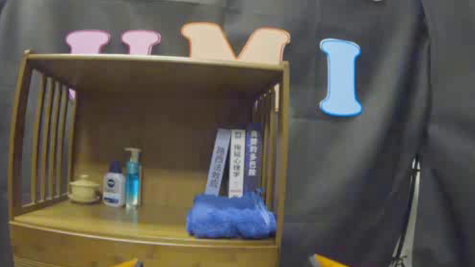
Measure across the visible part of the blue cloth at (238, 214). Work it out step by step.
Actual size ≈ 16.4 cm
Edges: (188, 214), (273, 214)
Apparent size = 273 − 188 = 85 px
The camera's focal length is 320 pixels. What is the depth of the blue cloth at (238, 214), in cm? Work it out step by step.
Depth = focal length × actual size ÷ apparent size = 320 × 16.4 ÷ 85 = 61.7 cm
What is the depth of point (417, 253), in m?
1.045
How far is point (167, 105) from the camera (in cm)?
93.9
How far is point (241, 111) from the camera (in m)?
0.964
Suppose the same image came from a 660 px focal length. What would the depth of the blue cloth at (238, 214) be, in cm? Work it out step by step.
Depth = focal length × actual size ÷ apparent size = 660 × 16.4 ÷ 85 = 127.3 cm
